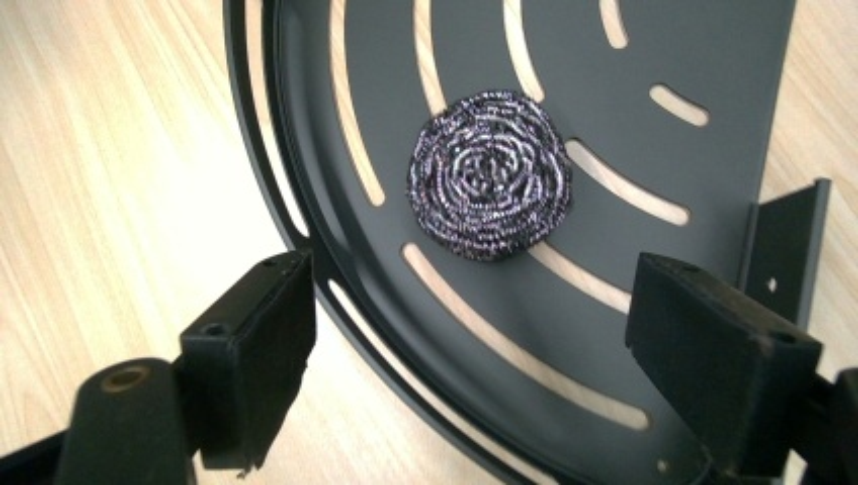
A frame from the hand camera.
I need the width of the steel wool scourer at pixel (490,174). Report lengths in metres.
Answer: 0.055 m
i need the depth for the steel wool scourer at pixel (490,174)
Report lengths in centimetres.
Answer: 14.7 cm
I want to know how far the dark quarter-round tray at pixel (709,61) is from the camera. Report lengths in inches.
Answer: 7.0 in
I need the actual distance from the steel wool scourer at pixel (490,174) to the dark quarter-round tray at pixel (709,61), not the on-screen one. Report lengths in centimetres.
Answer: 11.1 cm
